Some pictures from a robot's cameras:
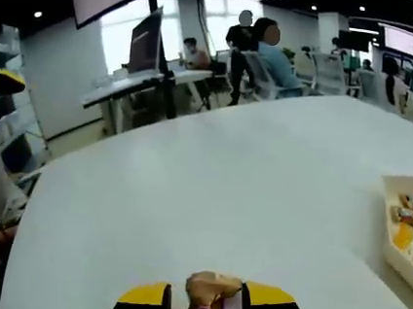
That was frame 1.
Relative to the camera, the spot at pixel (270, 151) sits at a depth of 12.4 inches.
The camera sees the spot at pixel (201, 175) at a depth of 10.7 inches.
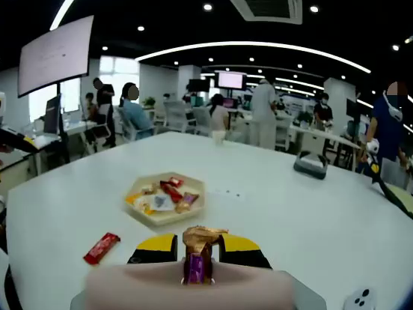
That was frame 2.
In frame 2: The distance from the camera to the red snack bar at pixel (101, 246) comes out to 8.1 inches.
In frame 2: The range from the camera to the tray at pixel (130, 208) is 13.6 inches.
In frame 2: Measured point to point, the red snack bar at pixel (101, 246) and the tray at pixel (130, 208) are 5.6 inches apart.
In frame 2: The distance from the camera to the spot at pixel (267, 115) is 79.9 inches.
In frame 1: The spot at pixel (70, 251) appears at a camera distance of 6.6 inches.
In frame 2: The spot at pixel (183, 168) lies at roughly 23.4 inches from the camera.
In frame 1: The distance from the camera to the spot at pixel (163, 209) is 8.6 inches.
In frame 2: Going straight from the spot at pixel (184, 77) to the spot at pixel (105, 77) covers 118.8 inches.
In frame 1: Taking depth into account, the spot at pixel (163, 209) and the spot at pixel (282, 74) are 64.7 inches apart.
